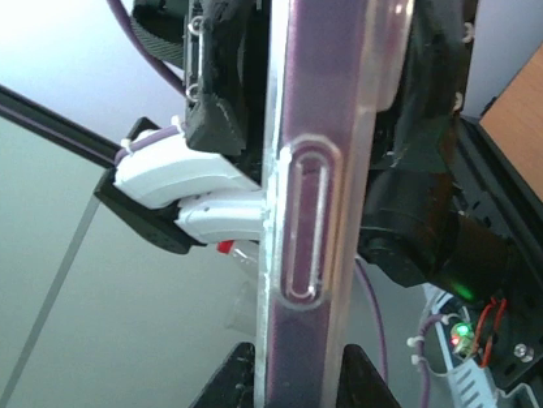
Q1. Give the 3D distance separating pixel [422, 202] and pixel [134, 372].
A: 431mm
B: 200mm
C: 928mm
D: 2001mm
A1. C

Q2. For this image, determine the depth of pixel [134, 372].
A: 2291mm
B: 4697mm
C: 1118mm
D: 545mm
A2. C

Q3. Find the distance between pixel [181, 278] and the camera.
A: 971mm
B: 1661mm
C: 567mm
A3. A

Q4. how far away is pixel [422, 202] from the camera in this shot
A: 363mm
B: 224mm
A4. A

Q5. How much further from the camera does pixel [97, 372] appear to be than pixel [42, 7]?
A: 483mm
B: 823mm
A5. A

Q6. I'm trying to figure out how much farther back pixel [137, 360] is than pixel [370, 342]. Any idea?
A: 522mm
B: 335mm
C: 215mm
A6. A

